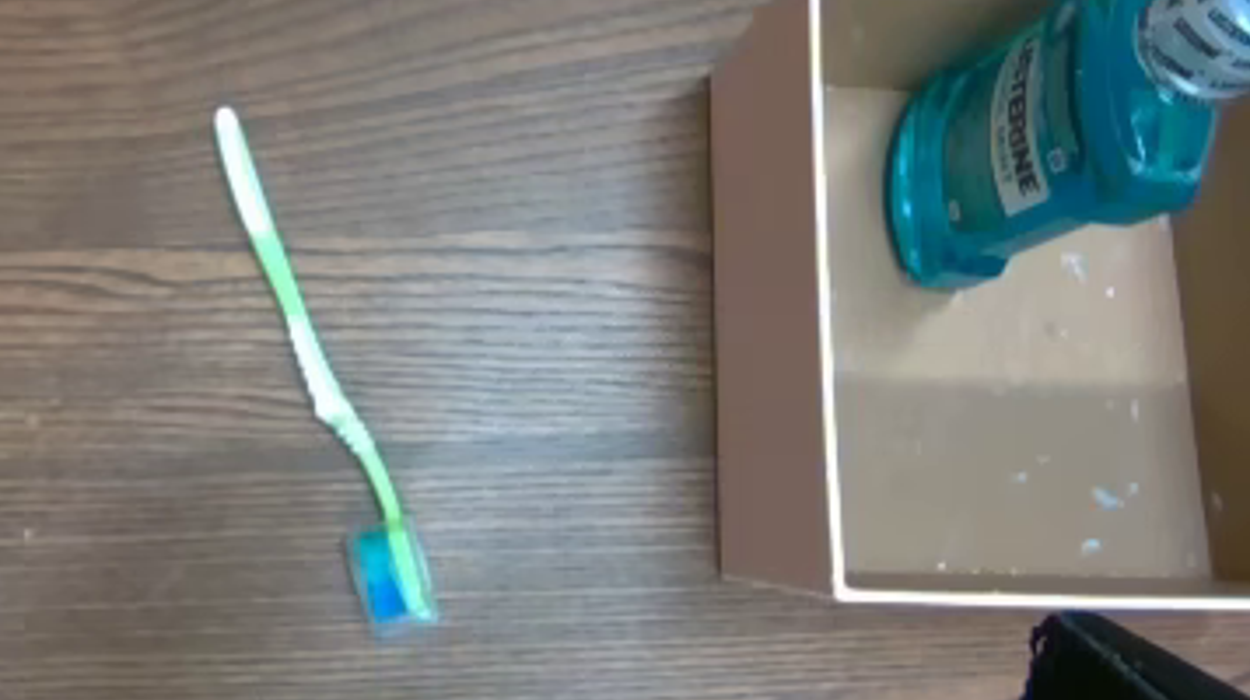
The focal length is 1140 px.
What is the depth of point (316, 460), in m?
0.39
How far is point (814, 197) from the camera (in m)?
0.32
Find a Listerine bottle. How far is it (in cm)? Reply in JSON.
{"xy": [1052, 138], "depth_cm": 31.4}
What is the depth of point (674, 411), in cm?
40.2
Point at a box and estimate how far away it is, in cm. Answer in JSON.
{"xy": [1146, 425], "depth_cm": 41.6}
